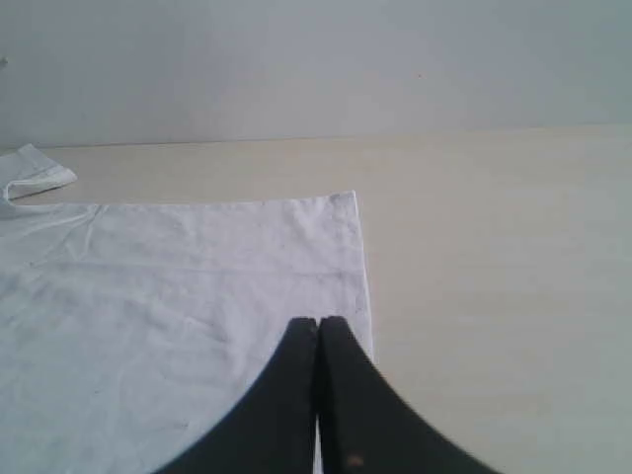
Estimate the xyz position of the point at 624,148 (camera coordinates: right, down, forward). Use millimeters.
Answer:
(370, -84, 587)

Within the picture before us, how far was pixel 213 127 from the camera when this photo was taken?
667 mm

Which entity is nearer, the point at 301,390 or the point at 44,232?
the point at 301,390

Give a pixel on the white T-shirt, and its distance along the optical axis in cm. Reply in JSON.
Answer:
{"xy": [169, 297], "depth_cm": 41.2}

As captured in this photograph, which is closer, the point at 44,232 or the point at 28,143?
the point at 44,232

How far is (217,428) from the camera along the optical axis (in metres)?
0.072

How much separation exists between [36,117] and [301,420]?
726mm

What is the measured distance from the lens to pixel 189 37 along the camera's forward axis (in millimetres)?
592

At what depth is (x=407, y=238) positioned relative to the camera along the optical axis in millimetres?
463

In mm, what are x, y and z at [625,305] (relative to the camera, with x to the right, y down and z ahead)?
(237, 66, 375)

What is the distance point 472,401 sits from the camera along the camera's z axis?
31.3 centimetres

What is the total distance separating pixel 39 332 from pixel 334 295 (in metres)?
0.234

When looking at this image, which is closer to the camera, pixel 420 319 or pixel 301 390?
pixel 301 390

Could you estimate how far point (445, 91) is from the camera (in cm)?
61.8

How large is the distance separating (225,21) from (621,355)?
1.688ft

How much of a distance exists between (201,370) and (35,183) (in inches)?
15.32

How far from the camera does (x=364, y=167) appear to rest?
58.8cm

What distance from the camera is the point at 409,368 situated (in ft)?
1.105
